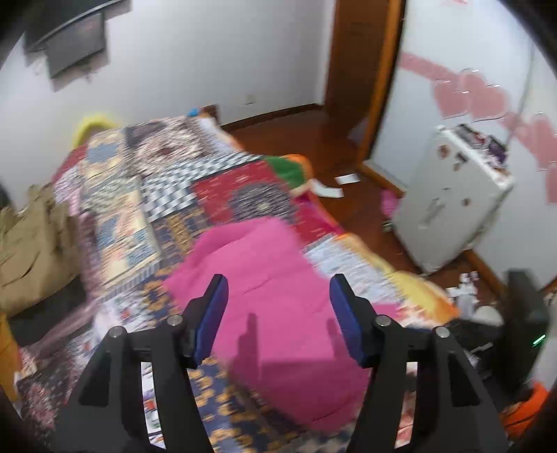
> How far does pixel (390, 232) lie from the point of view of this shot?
Roughly 1.017m.
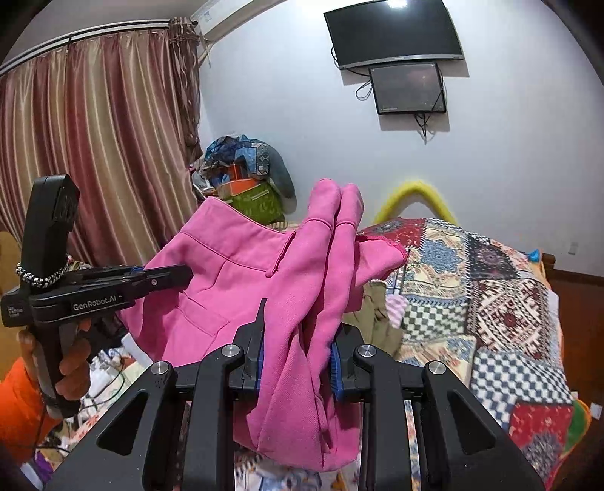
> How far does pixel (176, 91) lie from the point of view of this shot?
Roughly 1.450m.
